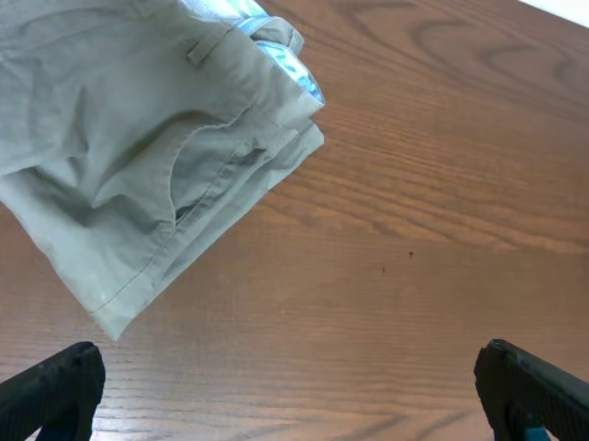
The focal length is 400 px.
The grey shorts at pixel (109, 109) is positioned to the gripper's left.
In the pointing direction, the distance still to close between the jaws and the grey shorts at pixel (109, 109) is 22.4 centimetres.
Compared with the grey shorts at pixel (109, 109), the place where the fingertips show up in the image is lower.
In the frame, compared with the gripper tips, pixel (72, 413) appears lower.
